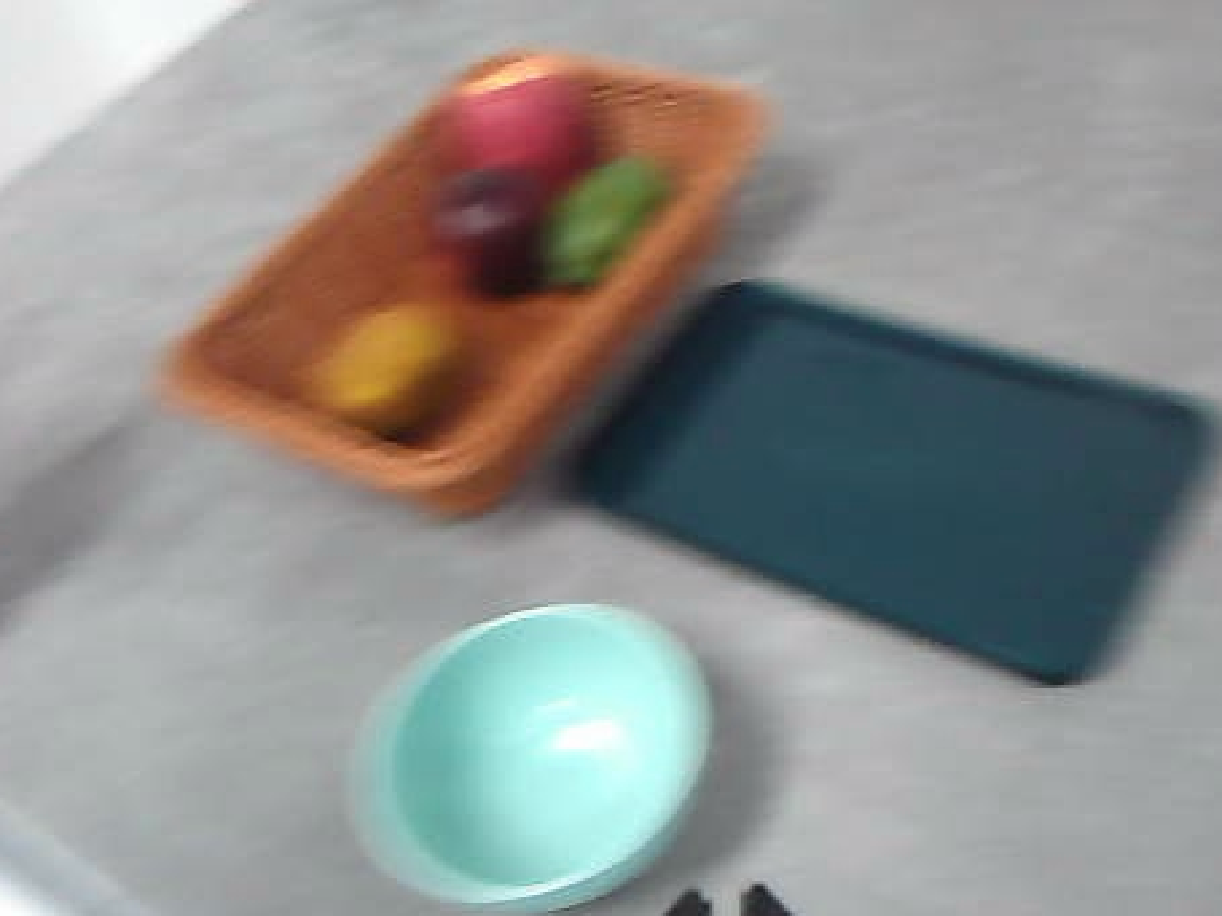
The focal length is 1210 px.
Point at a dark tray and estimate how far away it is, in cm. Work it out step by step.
Position in the image: (976, 495)
Endpoints: (652, 365), (1150, 553)
Size in pixels = sqrt((1150 - 652)^2 + (553 - 365)^2) = 532 px
Physical size: about 26.0 cm
Depth = focal length * physical size / size in pixels = 1210 * 26.0 / 532 = 59.1 cm
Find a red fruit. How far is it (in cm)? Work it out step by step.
Position in the image: (522, 116)
Endpoints: (450, 100), (595, 148)
Size in pixels = sqrt((595 - 450)^2 + (148 - 100)^2) = 153 px
Physical size: about 8.1 cm
Depth = focal length * physical size / size in pixels = 1210 * 8.1 / 153 = 64.1 cm
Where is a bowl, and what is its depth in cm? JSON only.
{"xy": [527, 764], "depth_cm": 48.4}
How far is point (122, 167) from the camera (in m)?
0.796
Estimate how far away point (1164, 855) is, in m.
0.437
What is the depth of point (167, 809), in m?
0.505
